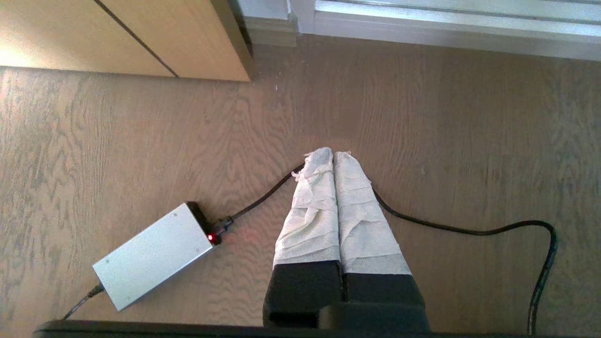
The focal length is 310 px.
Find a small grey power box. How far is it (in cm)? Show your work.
Location: (172, 243)
Opposite edges: (105, 288), (205, 221)
Apparent size = √((205 - 105)² + (288 - 221)²) = 120 px
Actual size ≈ 22.0 cm
Depth = focal length · actual size / apparent size = 310 · 22.0 / 120 = 56.8 cm
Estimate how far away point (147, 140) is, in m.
0.640
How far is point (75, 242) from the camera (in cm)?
62.4
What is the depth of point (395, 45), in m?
0.647
